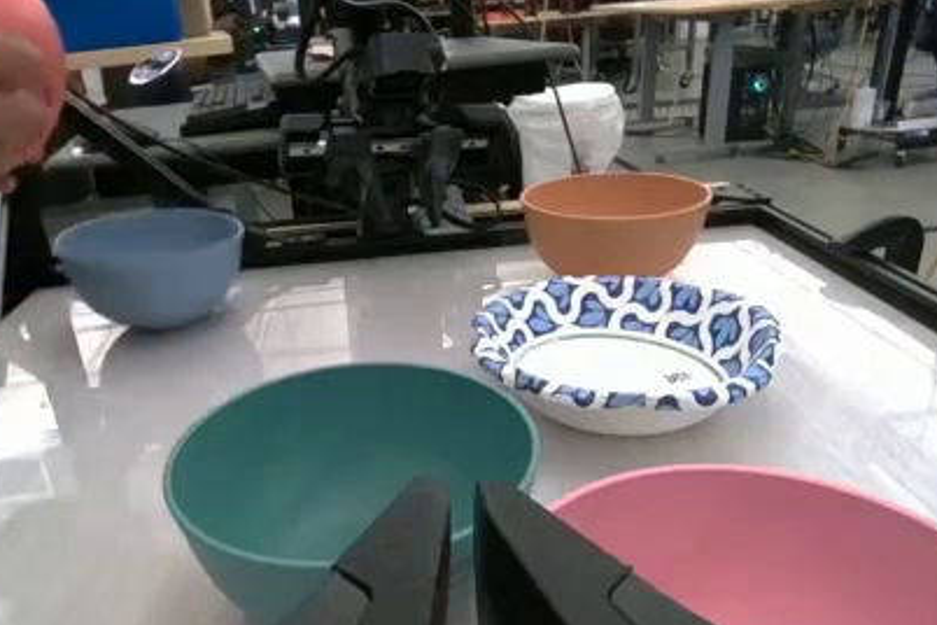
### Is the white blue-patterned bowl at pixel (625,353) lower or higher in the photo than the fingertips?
The white blue-patterned bowl at pixel (625,353) is higher in the photo.

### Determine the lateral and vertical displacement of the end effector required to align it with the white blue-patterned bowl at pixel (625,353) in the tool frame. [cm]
Shift 14.8 cm to the right and 9.9 cm down.

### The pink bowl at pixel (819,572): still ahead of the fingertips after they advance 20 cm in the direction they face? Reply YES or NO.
NO.

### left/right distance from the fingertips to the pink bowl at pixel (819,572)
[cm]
Close to 15.4 cm to the right.

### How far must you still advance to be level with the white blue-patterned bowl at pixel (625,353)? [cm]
Around 38.0 cm forward.

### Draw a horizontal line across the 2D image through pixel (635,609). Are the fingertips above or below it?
The fingertips appear above pixel (635,609) in the 2D image.

